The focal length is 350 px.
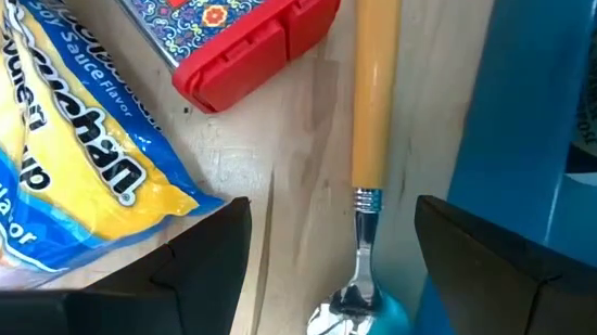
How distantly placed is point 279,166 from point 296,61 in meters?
0.047

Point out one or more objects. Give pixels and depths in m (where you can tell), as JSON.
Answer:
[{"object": "yellow handle", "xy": [370, 93], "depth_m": 0.147}, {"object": "blue tray", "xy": [528, 126]}]

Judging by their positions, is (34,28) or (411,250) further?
(411,250)

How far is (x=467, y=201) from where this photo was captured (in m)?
0.136

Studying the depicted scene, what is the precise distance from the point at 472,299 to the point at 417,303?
8.0 centimetres

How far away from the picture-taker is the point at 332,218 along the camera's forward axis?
0.152m

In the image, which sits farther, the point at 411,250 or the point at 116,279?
the point at 411,250

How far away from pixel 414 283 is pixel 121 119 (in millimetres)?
134

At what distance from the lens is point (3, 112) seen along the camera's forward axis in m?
0.116

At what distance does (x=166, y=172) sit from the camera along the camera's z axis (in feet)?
0.426

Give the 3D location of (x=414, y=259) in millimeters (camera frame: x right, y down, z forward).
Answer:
(50, 40, 152)

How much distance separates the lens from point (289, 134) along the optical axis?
153 mm

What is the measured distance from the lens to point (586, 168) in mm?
119

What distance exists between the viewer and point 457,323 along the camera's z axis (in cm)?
8.5

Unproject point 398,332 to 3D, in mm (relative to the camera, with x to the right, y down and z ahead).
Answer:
(40, 66, 141)

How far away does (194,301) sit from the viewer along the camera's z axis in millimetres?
66

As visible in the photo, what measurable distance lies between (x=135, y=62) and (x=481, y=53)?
0.154 metres

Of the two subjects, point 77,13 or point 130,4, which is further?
point 77,13
